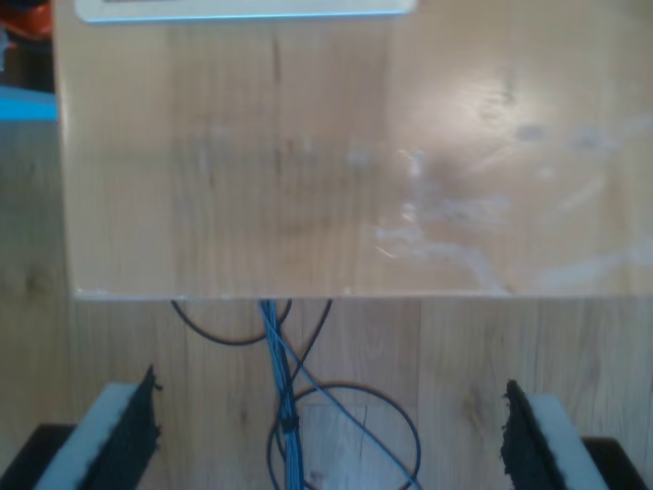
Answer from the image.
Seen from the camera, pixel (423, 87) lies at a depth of 23.9 cm.
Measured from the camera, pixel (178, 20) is 23.1 cm away.
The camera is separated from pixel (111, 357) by 103.6 cm.
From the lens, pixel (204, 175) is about 24.5 cm away.
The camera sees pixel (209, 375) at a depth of 101.9 cm.
